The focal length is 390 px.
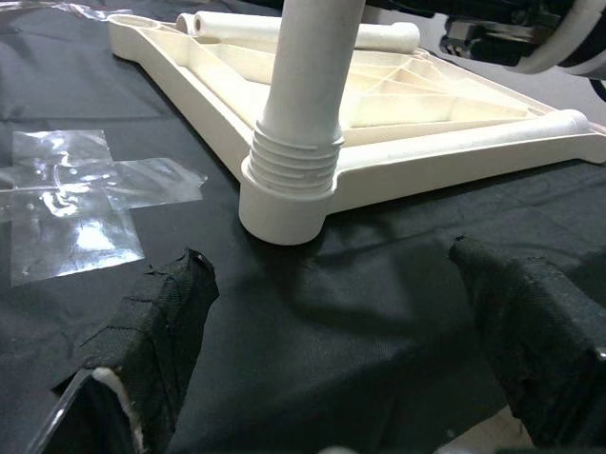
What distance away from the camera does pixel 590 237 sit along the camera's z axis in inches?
11.11

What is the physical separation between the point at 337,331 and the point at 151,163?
16.1 centimetres

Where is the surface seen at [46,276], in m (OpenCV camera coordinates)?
(-0.109, 0.021, 0.164)

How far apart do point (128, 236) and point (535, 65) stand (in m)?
0.205

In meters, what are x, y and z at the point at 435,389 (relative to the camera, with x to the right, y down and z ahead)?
(0.060, 0.074, 0.174)

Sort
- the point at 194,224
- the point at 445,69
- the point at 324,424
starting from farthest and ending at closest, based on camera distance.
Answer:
1. the point at 445,69
2. the point at 194,224
3. the point at 324,424

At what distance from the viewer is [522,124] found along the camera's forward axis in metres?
0.345

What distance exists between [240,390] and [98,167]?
0.166m

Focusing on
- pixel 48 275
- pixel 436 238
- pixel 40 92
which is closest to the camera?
pixel 48 275

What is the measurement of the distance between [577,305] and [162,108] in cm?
31.5

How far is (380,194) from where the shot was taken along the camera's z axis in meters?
0.254

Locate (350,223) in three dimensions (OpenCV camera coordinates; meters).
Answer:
(0.028, -0.003, 0.235)

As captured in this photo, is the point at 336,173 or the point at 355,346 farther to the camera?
the point at 336,173

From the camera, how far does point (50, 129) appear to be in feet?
0.841

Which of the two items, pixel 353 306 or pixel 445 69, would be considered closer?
pixel 353 306

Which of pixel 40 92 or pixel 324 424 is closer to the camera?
pixel 324 424

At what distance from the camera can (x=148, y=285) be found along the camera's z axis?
7.8cm

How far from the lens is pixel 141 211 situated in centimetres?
20.8

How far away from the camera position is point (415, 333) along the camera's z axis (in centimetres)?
17.8

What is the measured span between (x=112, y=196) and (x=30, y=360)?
3.98 inches

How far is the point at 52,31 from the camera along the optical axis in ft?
1.347

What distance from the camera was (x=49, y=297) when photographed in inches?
6.15
